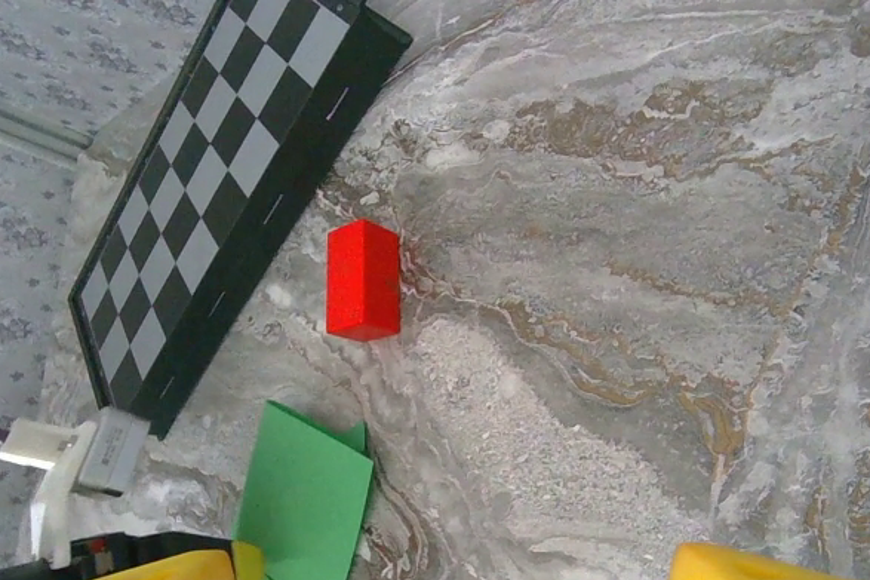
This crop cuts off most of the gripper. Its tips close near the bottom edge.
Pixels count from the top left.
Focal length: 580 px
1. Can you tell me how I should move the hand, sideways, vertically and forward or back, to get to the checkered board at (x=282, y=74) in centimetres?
left 10, then up 8, then forward 34
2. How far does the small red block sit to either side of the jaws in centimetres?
left 4
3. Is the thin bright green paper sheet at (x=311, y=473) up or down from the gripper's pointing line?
down
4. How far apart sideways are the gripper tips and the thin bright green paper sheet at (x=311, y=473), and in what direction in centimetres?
left 8
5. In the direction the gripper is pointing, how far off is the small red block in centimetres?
21
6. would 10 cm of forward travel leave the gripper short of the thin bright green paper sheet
Yes
